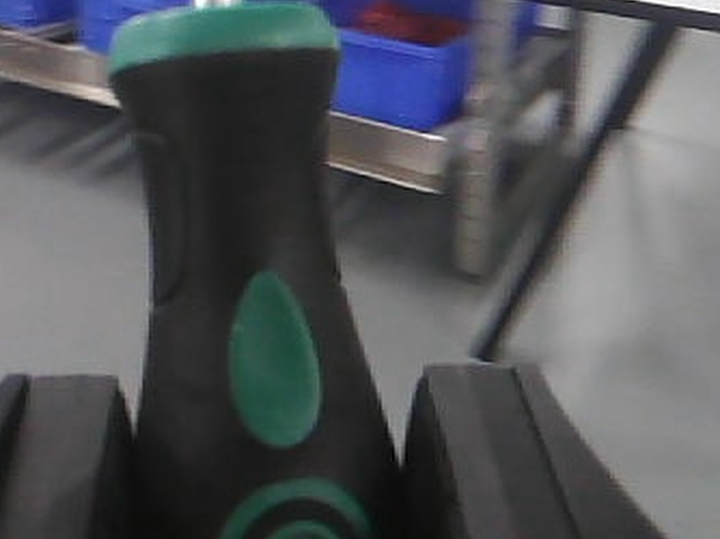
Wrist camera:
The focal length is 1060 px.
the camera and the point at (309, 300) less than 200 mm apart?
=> Yes.
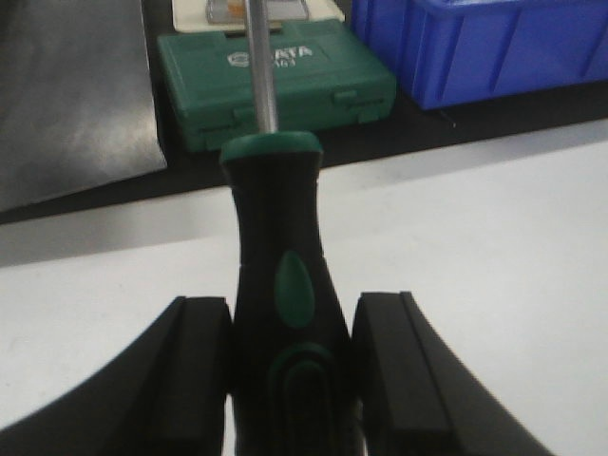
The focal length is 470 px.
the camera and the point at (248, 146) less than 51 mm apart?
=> No.
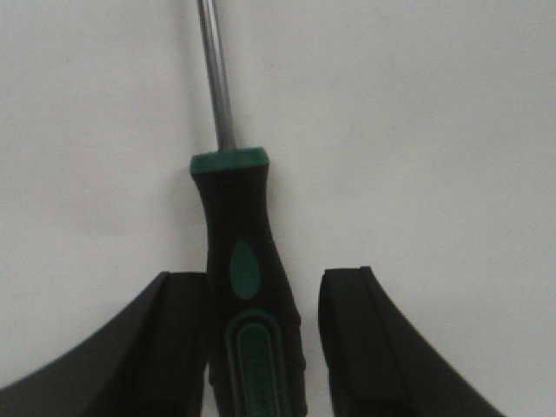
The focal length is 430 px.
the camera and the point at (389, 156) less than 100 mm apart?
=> No.
